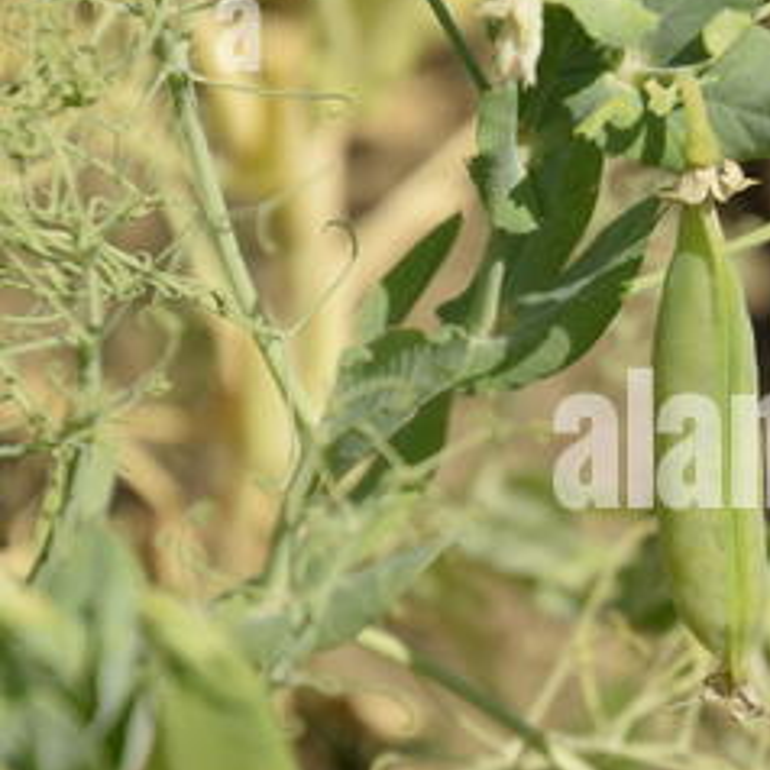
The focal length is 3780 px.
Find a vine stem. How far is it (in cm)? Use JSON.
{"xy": [237, 276], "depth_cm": 51.1}
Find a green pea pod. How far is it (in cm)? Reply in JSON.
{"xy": [739, 483], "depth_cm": 49.0}
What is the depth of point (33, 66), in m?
0.514
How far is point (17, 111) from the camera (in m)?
0.523
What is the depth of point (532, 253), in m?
0.513
